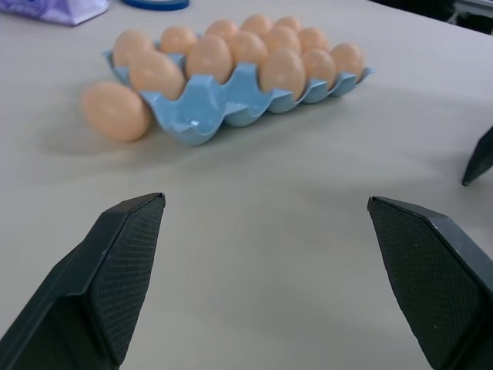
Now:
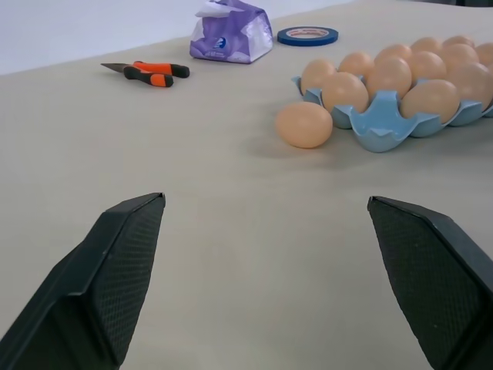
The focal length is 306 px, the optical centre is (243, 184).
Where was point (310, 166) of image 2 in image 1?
[108, 167]
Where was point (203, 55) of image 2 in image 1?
[7, 8]
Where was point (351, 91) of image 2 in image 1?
[161, 74]
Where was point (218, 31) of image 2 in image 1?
out of view
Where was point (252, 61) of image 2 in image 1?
[77, 23]
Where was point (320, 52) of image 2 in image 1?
[165, 18]
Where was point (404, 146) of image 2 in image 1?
[222, 137]
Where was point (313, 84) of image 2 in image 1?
[124, 61]
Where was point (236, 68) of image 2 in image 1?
[55, 30]
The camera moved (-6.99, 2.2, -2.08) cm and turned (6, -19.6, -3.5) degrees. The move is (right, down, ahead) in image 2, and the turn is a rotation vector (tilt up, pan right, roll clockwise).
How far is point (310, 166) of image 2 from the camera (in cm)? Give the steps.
In image 1: (108, 167)
Lens distortion: small
With the camera's turn undone = (108, 167) rotated by (-6, 19.6, 3.5) degrees = (221, 195)
Shift in x = 221 - 310 = -89 px
Pixels from centre = 221 - 243 = -22 px
Depth = (focal length × move right - pixels from centre × move ahead) / shift = (306 × (-6.99) - (-22) × (-2.08)) / (-89) = (-2138.94 - 45.76) / (-89) = -2184.7 / (-89) = 24.5 cm
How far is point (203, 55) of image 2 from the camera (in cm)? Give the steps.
In image 1: (7, 8)
Lens distortion: small
With the camera's turn undone = (7, 8) rotated by (-6, 19.6, 3.5) degrees = (158, 64)
Shift in x = 158 - 203 = -45 px
Pixels from centre = 158 - 243 = -85 px
Depth = (focal length × move right - pixels from centre × move ahead) / shift = (306 × (-6.99) - (-85) × (-2.08)) / (-45) = (-2138.94 - 176.8) / (-45) = -2315.74 / (-45) = 51.5 cm
